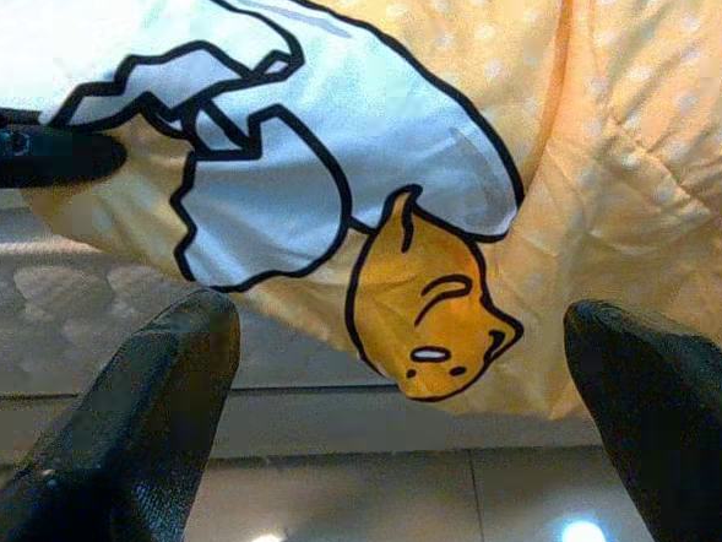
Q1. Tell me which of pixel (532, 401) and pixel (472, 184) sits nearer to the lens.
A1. pixel (472, 184)

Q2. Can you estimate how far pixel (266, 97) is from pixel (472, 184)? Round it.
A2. around 0.13 metres

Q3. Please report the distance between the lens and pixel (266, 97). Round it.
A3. around 0.26 metres

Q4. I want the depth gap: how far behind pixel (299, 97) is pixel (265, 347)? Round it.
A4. around 0.17 metres

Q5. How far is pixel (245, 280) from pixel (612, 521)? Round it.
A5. around 0.65 metres

